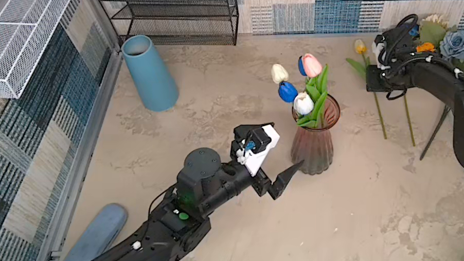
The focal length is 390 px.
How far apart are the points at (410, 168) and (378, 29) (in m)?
0.500
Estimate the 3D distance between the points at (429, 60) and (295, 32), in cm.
57.5
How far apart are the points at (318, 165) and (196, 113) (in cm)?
36.9
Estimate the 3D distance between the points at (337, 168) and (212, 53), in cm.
52.4
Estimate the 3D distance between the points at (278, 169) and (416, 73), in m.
0.338
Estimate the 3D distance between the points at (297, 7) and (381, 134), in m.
0.466
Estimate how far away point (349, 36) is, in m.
1.269
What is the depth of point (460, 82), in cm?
67.7
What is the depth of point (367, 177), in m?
0.937
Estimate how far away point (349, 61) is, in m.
1.164
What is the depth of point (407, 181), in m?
0.945
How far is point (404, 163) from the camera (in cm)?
96.3
